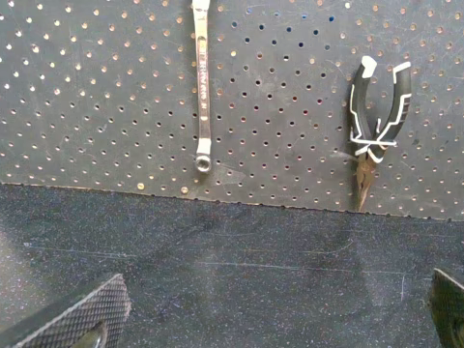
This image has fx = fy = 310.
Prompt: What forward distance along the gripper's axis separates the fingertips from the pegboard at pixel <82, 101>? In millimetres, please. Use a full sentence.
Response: The approach-axis offset between the TCP and the pegboard at pixel <82, 101> is 245 millimetres.

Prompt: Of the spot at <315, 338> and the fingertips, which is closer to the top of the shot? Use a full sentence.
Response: The fingertips are nearer the top of the shot than the spot at <315, 338>.

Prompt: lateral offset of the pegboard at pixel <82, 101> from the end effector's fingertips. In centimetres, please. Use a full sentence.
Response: The lateral move that lines the hand up with the pegboard at pixel <82, 101> is 21.5 centimetres to the left.

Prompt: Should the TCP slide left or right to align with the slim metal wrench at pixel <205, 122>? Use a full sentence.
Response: To reach the slim metal wrench at pixel <205, 122>, the hand has to go left.

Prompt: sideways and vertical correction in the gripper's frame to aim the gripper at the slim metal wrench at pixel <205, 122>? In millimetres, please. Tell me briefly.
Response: It's 86 millimetres to the left and 25 millimetres down.

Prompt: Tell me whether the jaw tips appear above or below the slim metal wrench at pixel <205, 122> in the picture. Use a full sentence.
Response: In the picture, the jaw tips are below the slim metal wrench at pixel <205, 122>.

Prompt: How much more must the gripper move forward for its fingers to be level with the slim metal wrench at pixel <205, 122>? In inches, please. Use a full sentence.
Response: The approach depth from the fingertips to the slim metal wrench at pixel <205, 122> is about 9.8 inches.

